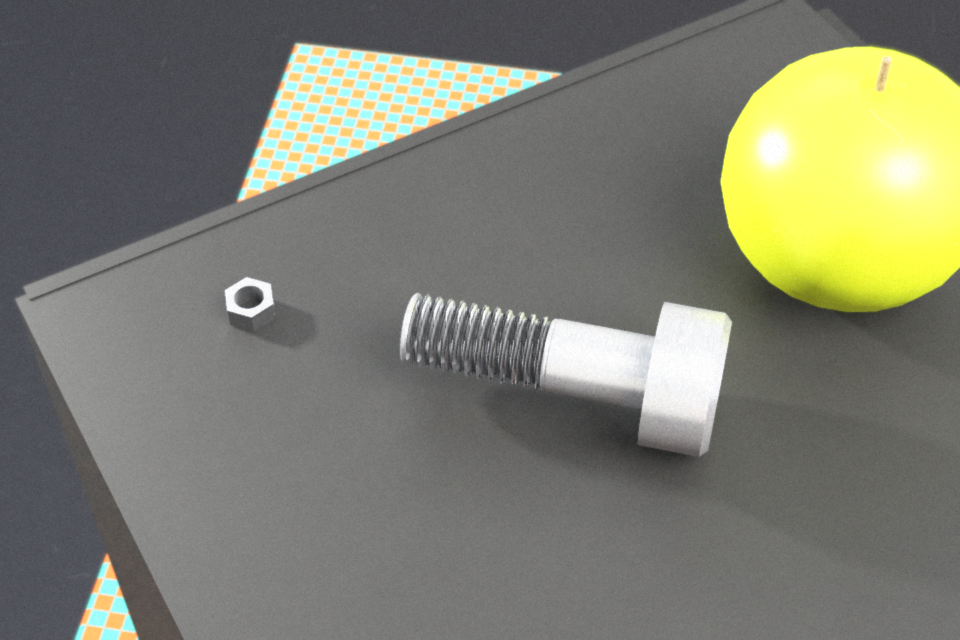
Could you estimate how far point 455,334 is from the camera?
0.417 metres

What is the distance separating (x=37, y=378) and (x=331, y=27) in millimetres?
597

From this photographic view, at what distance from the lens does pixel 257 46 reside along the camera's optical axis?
192.5 centimetres

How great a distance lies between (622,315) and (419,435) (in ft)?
0.230

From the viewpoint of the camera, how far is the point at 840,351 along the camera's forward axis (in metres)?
0.445

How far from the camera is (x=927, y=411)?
432mm

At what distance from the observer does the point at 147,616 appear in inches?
19.50

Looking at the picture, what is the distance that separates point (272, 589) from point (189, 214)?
1.391m

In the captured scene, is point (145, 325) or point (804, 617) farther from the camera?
point (145, 325)

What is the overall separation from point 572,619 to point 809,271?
0.111 meters

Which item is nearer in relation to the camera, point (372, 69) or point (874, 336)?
point (874, 336)

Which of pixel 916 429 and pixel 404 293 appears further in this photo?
pixel 404 293

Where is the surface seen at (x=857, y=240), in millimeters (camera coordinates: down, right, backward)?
(-20, 97, -409)

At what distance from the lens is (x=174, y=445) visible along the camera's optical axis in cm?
42.6

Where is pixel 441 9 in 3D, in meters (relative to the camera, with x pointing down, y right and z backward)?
(-0.383, -0.047, -1.966)

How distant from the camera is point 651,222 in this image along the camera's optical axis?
1.562 feet

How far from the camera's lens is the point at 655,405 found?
399 millimetres
